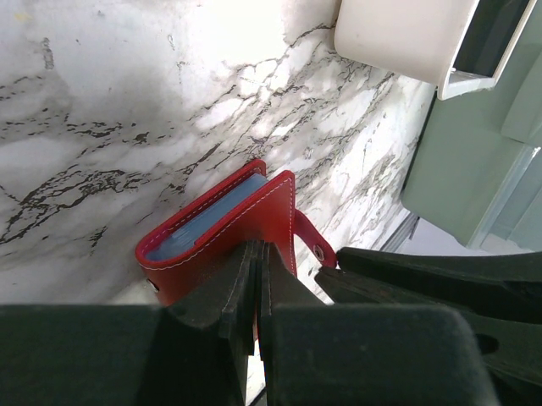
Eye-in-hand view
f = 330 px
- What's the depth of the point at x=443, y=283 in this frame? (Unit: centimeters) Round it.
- Around 14 cm
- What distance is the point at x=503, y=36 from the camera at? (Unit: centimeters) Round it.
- Around 30 cm
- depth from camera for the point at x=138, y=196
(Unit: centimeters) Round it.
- Around 12 cm
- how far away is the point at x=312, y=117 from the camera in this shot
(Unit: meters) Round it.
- Around 0.19 m
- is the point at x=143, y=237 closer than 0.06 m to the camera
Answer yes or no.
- No
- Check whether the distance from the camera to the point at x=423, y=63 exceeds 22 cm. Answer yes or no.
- No
